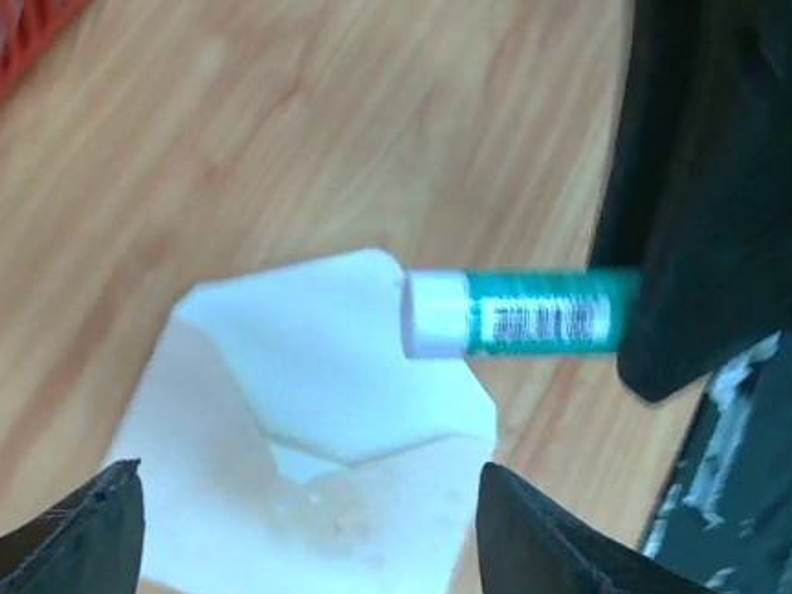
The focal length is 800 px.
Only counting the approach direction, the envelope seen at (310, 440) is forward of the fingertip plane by 126 mm.
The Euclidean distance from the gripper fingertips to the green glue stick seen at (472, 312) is 50 mm.
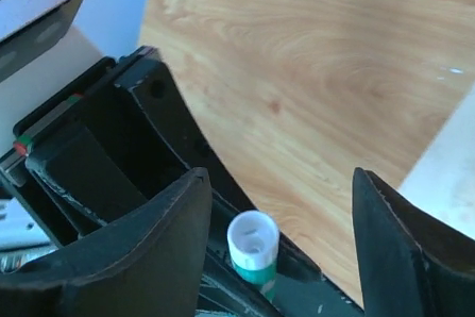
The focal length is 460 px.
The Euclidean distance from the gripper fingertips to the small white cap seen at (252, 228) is 37 mm.
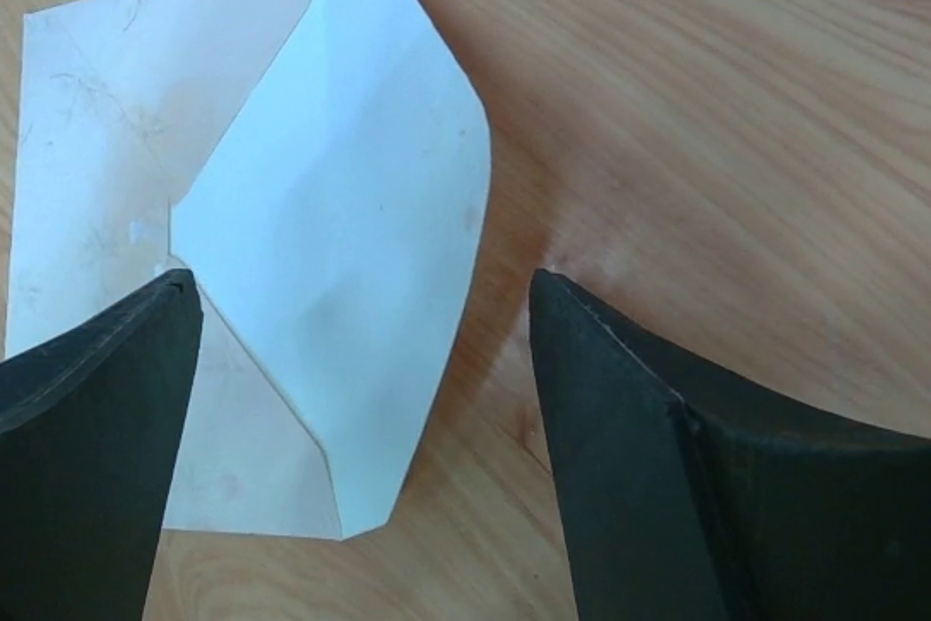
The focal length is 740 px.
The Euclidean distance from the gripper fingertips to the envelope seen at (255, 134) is 72 mm.
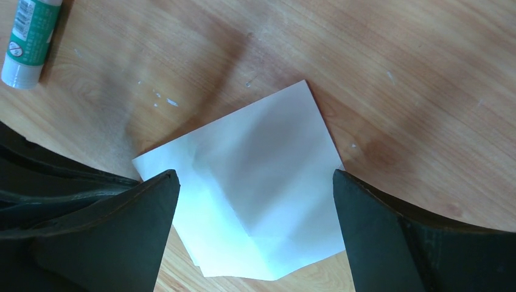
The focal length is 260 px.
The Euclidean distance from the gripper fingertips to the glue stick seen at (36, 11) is 163 mm.
